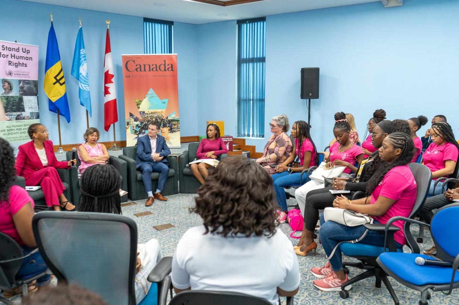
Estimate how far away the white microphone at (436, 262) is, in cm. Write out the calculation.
Edges: (414, 260), (452, 266)
Physical span across the line of sight ≈ 23.8 cm
Span in the image = √((452 - 414)² + (266 - 260)²) = 38 px
Focal length ≈ 350 px
Distance = focal length × physical span / span in the image = 350 × 23.8 / 38 = 219.2 cm
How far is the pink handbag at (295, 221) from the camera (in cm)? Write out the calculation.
Edges: (293, 208), (298, 238)
Physical span across the line of sight ≈ 36.5 cm
Span in the image = √((298 - 293)² + (238 - 208)²) = 30 px
Distance = focal length × physical span / span in the image = 350 × 36.5 / 30 = 425.8 cm
